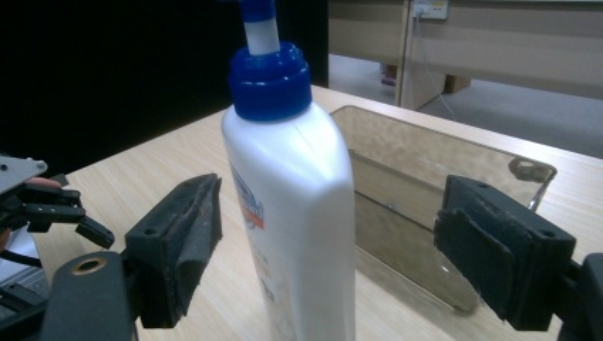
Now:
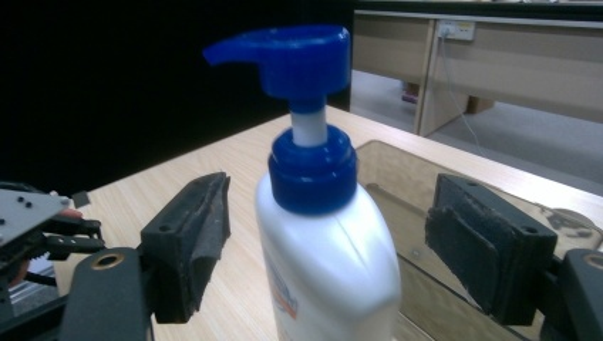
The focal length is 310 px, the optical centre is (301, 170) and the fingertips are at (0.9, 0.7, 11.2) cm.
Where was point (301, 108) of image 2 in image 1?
[252, 16]
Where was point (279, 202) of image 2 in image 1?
[240, 114]
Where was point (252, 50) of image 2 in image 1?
out of view
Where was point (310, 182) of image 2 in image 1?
[265, 86]
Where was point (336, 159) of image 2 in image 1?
[287, 63]
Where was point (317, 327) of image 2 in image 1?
[281, 228]
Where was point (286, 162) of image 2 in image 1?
[243, 69]
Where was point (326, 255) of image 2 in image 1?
[284, 154]
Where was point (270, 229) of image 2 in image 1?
[236, 145]
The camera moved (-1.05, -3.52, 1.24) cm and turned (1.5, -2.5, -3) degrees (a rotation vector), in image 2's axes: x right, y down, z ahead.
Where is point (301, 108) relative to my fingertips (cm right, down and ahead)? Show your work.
In image 1: (252, 16)
Lens distortion: small
Corrected for the turn = (252, 16) rotated by (-1.5, 2.5, 3) degrees = (274, 25)
Disparity in y = 25 - 108 = -83 px
Pixels from centre = 25 - 170 = -145 px
Depth = (focal length * move down - pixels from centre * move ahead) / disparity = (310 * (-3.52) - (-145) * 1.24) / (-83) = (-1091.2 - (-179.8)) / (-83) = -911.4 / (-83) = 11.0 cm
Right of the camera = (x - centre x) * depth / focal length = (301 - 301) * 11.0 / 310 = 0.0 cm
Down from the camera = (y - centre y) * depth / focal length = (108 - 170) * 11.0 / 310 = -2.2 cm
From the fingertips = (right, down, depth) - fingertips = (0.0, -2.2, 11.0) - (0.9, 0.7, 11.2) = (-0.9, -2.9, -0.2) cm
If I closed now, would that point be between the fingertips? no
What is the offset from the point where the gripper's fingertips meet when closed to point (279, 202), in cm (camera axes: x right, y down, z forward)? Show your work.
In image 1: (240, 114)
Lens distortion: small
Corrected for the turn = (240, 114) rotated by (-1.5, 2.5, 3) degrees = (257, 120)
Disparity in y = 120 - 202 = -82 px
Pixels from centre = 120 - 170 = -50 px
Depth = (focal length * move down - pixels from centre * move ahead) / disparity = (310 * (-3.52) - (-50) * 1.24) / (-82) = (-1091.2 - (-62)) / (-82) = -1029.2 / (-82) = 12.6 cm
Right of the camera = (x - centre x) * depth / focal length = (279 - 301) * 12.6 / 310 = -0.9 cm
Down from the camera = (y - centre y) * depth / focal length = (202 - 170) * 12.6 / 310 = 1.3 cm
From the fingertips = (right, down, depth) - fingertips = (-0.9, 1.3, 12.6) - (0.9, 0.7, 11.2) = (-1.8, 0.6, 1.4) cm
If I closed now, would that point be between the fingertips? maybe
